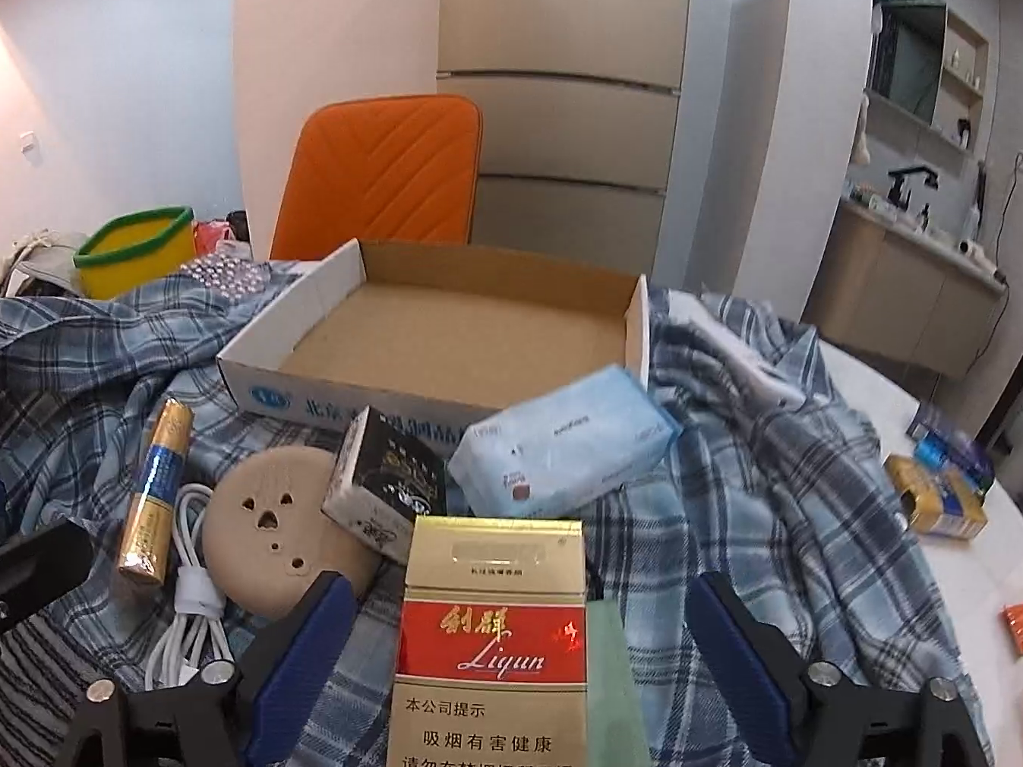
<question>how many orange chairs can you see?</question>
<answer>just one</answer>
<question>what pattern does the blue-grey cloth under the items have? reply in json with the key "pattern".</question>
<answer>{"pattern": "plaid"}</answer>
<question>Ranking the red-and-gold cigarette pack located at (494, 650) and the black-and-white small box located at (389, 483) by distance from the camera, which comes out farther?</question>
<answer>black-and-white small box</answer>
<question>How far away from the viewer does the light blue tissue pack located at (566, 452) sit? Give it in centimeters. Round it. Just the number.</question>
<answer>17</answer>
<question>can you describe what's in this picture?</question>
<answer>a gripper's jaws reach over a bed-like spread of rumpled cloth holding a cigarette pack, a tissue pack, a round beige object, a cable and an open cardboard tray, with a chair and a sink behind.</answer>
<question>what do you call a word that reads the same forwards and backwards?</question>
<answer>a palindrome</answer>
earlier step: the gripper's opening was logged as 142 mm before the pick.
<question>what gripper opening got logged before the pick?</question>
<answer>the logged gripper opening was 142 mm.</answer>
